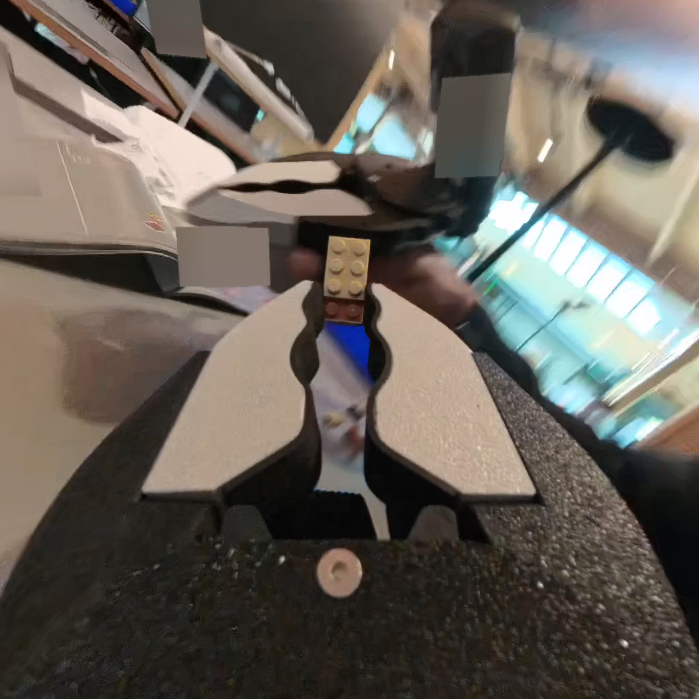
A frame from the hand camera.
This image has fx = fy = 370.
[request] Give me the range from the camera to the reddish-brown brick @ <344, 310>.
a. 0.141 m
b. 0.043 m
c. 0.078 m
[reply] a.
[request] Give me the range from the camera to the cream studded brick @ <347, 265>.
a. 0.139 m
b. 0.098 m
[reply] a.
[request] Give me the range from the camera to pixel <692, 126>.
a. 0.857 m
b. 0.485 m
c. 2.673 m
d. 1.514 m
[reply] c.
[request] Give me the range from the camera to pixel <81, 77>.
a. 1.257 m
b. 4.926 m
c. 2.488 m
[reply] a.
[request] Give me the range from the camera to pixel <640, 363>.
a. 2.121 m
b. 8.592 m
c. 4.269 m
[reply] c.
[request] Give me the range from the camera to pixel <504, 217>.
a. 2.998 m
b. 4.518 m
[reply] b.
